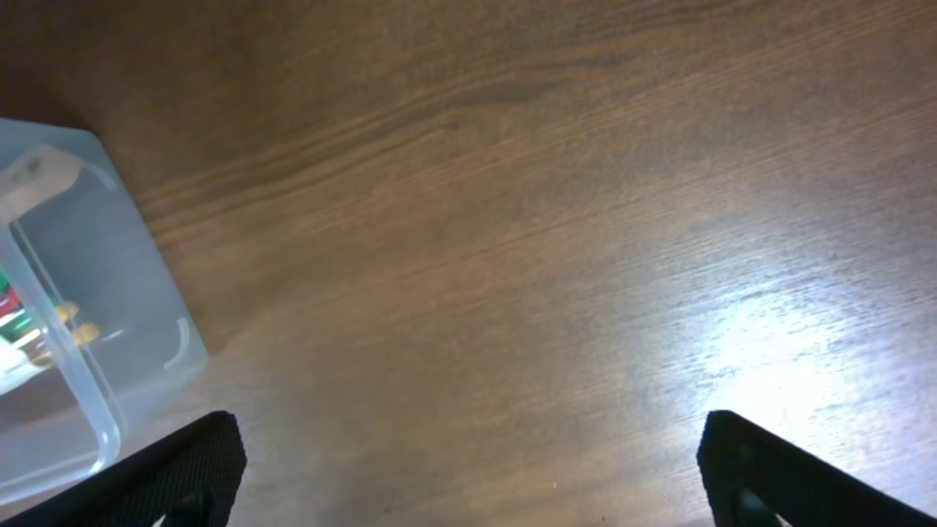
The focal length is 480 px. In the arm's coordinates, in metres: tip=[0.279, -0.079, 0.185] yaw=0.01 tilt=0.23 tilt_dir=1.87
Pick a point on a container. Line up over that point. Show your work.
Container: pixel (103, 349)
Spot straight below the gripper: (488, 252)
Error right in the picture ≈ -0.189 m
Error up in the picture ≈ -0.038 m
Picture right, in the arm's axes = (cos(yaw), sin(yaw)) = (cos(0.01), sin(0.01)) = (1.000, 0.010)
Picture up, in the arm's axes = (-sin(yaw), cos(yaw)) = (-0.010, 1.000)
Move = error right * picture right + error up * picture up = -0.189 * (1.000, 0.010) + (-0.038) * (-0.010, 1.000) = (-0.189, -0.040) m
New position = tip + move = (0.279, -0.079) + (-0.189, -0.040) = (0.090, -0.119) m
Distance to move = sqrt((-0.189)^2 + (-0.040)^2) = 0.193 m
Lined up before the move (within 0.02 m)? 0.193 >= 0.02, so no
